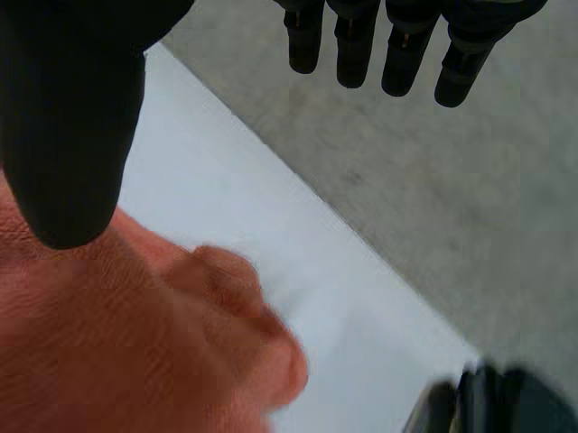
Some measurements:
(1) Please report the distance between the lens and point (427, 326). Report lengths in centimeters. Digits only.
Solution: 55.7
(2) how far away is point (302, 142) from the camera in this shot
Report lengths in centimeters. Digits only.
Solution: 67.6
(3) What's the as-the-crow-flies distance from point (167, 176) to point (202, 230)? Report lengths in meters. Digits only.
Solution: 0.080
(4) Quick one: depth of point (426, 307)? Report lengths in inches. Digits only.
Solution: 24.4
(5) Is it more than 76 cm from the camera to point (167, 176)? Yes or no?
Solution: no
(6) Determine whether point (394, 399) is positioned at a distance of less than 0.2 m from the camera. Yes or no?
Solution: no
